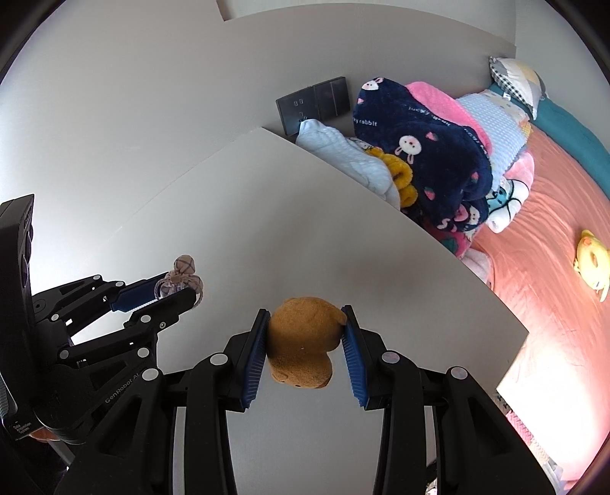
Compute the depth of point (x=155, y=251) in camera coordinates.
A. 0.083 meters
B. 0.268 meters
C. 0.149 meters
B
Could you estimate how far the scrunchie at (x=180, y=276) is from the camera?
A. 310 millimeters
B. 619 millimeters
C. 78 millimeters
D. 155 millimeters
D
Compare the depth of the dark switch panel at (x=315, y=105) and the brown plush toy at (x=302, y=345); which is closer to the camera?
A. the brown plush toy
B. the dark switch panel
A
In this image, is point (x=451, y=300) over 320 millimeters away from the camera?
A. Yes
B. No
B
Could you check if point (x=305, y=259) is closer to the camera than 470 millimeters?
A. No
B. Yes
B
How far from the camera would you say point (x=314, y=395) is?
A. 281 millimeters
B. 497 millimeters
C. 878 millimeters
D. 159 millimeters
D
